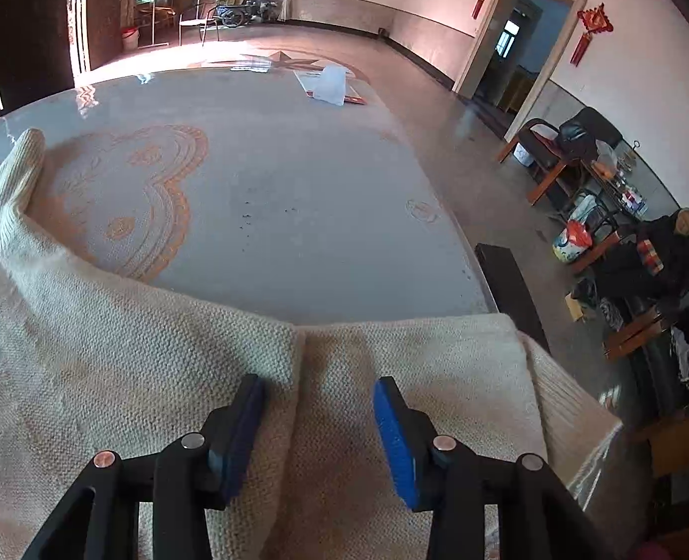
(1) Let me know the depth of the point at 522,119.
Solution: Roughly 2.73 meters.
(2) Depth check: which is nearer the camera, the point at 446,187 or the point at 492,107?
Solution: The point at 446,187.
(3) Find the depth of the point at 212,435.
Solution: Roughly 0.07 meters.
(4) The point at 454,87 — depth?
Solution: Roughly 3.61 meters.
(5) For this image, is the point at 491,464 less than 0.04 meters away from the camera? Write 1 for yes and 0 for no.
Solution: 0
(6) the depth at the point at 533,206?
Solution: Roughly 2.17 meters.
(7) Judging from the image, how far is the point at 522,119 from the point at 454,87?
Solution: Roughly 1.35 meters.
